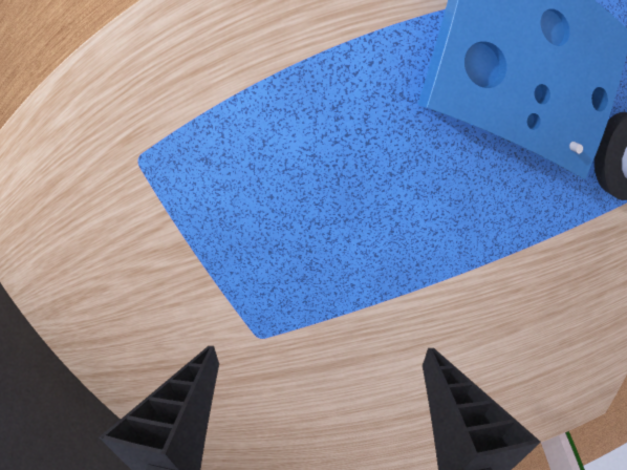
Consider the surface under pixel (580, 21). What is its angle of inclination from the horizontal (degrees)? 0 deg
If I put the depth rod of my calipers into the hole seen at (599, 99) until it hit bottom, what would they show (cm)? 2 cm
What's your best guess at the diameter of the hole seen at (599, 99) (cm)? 2 cm
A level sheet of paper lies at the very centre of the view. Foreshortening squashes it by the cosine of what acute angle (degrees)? 28 deg
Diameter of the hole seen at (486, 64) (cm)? 3 cm
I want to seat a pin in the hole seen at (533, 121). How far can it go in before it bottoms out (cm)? 1 cm
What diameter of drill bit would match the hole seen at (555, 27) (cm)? 3 cm
